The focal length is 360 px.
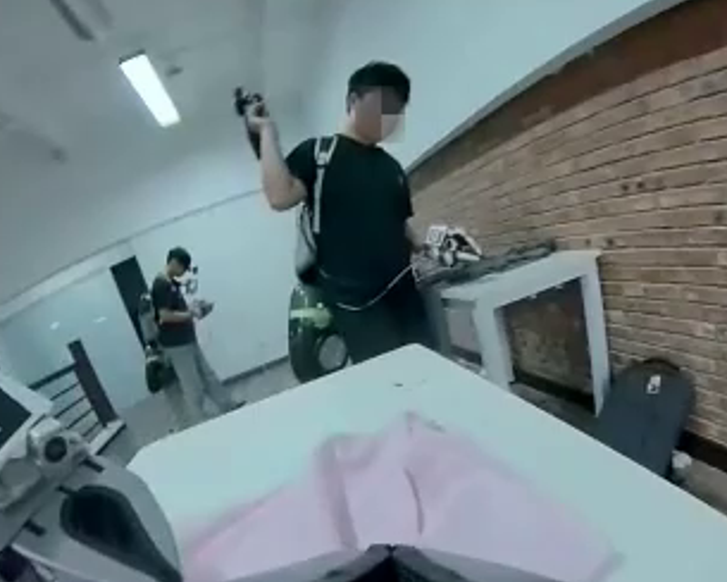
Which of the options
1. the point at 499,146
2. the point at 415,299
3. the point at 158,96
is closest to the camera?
the point at 415,299

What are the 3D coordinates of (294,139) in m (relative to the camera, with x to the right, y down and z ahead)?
(-0.848, -1.874, 4.430)

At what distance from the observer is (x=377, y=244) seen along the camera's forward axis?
1.15m

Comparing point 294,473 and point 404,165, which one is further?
point 404,165

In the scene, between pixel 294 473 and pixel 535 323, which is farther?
pixel 535 323

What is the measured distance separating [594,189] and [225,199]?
3982 millimetres

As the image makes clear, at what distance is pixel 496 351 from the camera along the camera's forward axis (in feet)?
3.69

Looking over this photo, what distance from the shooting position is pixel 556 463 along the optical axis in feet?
0.79

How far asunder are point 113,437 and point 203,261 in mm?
2244

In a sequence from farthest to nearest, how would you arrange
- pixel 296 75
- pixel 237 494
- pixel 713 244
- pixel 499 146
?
pixel 296 75 → pixel 499 146 → pixel 713 244 → pixel 237 494

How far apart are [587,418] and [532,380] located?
449 mm

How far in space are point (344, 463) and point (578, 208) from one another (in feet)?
4.44

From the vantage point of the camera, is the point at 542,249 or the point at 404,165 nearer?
the point at 542,249

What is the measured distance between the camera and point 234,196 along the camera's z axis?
4.26 metres

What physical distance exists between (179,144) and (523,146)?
12.942 ft

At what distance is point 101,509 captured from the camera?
188 millimetres

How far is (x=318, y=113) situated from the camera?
12.655 ft

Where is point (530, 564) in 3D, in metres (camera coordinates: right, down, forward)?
(0.098, 0.157, 0.157)

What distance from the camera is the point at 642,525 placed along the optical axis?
15.1 cm

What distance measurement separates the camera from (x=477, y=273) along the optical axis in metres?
1.35

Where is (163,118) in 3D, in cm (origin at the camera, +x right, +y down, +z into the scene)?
(-186.2, -168.2, 317.3)

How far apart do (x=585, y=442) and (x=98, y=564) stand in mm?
373

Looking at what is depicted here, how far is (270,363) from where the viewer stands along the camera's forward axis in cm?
445.3
